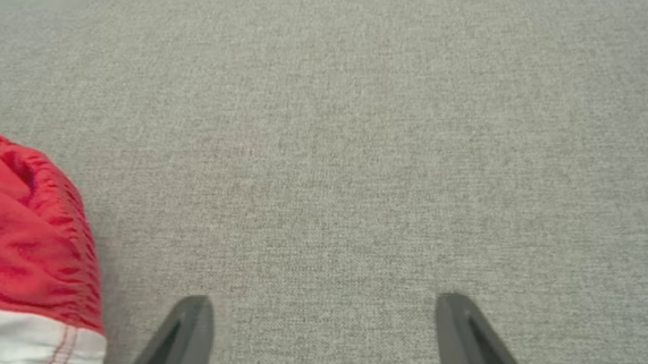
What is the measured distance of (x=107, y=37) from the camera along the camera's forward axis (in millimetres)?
327

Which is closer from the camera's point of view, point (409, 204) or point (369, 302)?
point (369, 302)

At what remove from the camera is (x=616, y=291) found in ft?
0.590

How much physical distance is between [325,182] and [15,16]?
0.879ft

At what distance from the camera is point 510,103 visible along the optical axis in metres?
0.248

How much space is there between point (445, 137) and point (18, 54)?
24.7 cm

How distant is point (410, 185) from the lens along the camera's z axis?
0.716 feet

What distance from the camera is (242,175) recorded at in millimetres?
230

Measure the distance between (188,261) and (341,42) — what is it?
14.7 centimetres

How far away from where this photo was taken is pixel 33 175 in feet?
0.596

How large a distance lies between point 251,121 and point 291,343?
113 millimetres

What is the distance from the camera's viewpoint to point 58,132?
263 mm

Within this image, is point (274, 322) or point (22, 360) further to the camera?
point (274, 322)

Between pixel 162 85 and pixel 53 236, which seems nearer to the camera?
pixel 53 236

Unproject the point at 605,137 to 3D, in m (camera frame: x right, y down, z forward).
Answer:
(0.111, -0.017, 0.228)

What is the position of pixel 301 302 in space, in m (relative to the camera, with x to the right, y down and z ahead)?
(-0.008, 0.041, 0.186)

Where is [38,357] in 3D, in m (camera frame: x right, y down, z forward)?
(-0.076, 0.046, 0.139)

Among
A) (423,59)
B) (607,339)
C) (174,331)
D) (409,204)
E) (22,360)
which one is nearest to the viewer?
(174,331)

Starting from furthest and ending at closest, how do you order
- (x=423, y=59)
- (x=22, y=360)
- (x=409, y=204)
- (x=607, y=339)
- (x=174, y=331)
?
(x=423, y=59), (x=409, y=204), (x=607, y=339), (x=22, y=360), (x=174, y=331)

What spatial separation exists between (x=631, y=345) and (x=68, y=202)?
18.0 cm

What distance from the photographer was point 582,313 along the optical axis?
17.5 cm

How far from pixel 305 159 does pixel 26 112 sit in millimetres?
149

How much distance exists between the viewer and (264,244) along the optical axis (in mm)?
204
